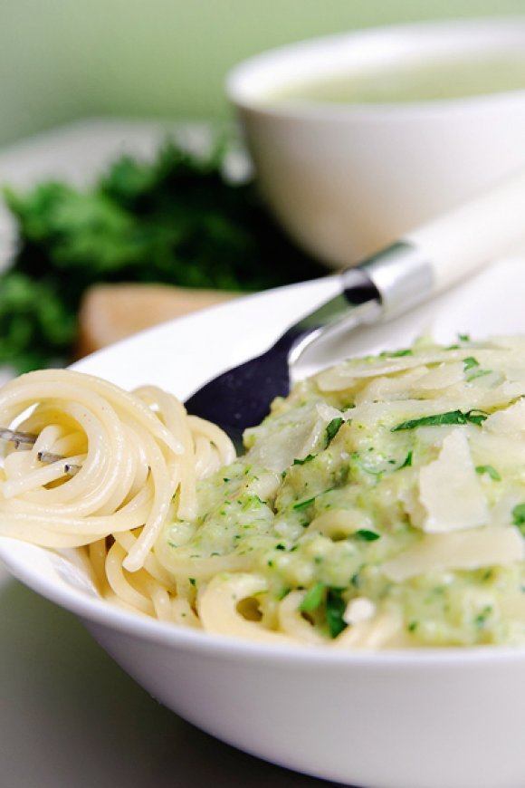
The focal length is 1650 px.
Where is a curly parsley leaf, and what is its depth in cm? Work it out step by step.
Pixel: (443, 419)
Edges: (392, 427), (488, 415)
Size in pixels = sqrt((488 - 392)^2 + (427 - 415)^2) = 97 px
Real size ≈ 2.3 cm
Depth = focal length * real size / size in pixels = 1650 * 2.3 / 97 = 39.1 cm
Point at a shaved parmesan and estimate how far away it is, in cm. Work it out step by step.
Pixel: (380, 368)
Edges: (317, 380), (467, 351)
Size in pixels = sqrt((467 - 317)^2 + (380 - 351)^2) = 153 px
Real size ≈ 4.1 cm
Depth = focal length * real size / size in pixels = 1650 * 4.1 / 153 = 44.2 cm
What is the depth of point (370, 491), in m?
0.377
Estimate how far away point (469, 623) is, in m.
0.344
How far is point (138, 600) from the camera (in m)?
0.402
